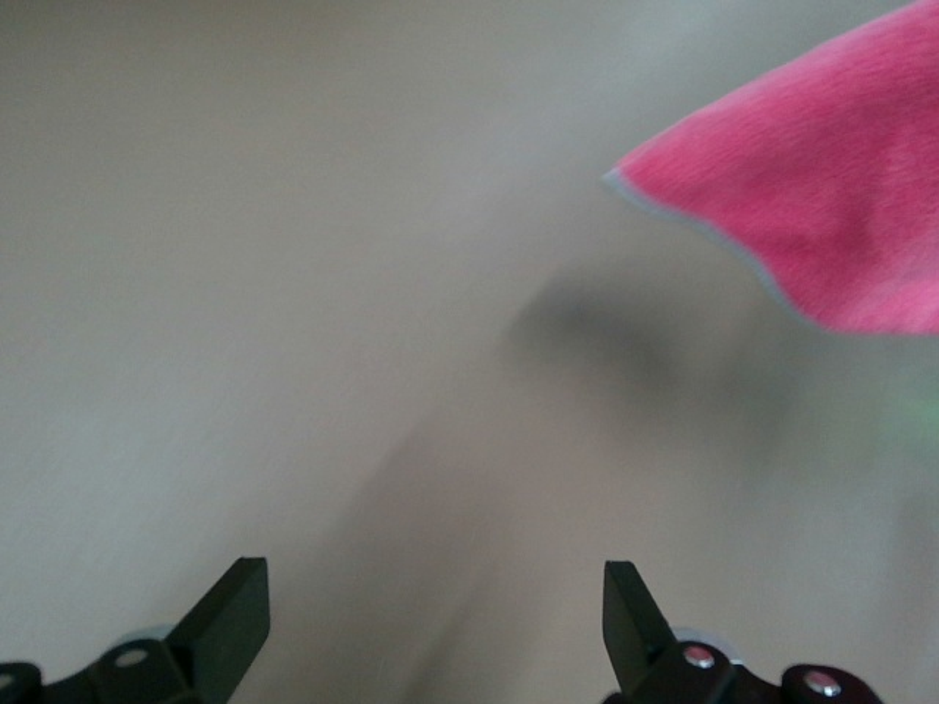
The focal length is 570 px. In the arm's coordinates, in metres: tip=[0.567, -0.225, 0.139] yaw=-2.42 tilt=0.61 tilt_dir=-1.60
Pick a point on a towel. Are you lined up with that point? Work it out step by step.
Towel: pixel (822, 206)
Where the gripper would land if lowered vertically: (336, 569)
Gap right in the picture ≈ 0.167 m
Gap up in the picture ≈ 0.147 m
Picture right, in the arm's axes = (cos(yaw), sin(yaw)) = (cos(-2.42), sin(-2.42)) = (-0.751, -0.661)
Picture up, in the arm's axes = (-sin(yaw), cos(yaw)) = (0.661, -0.751)
Move = gap right × picture right + gap up × picture up = 0.167 × (-0.751, -0.661) + 0.147 × (0.661, -0.751) = (-0.028, -0.221) m
New position = tip + move = (0.567, -0.225) + (-0.028, -0.221) = (0.539, -0.446) m
Distance to move = √((-0.028)² + (-0.221)²) = 0.223 m
Lined up (within 0.02 m)? 0.223 ≥ 0.02, so no
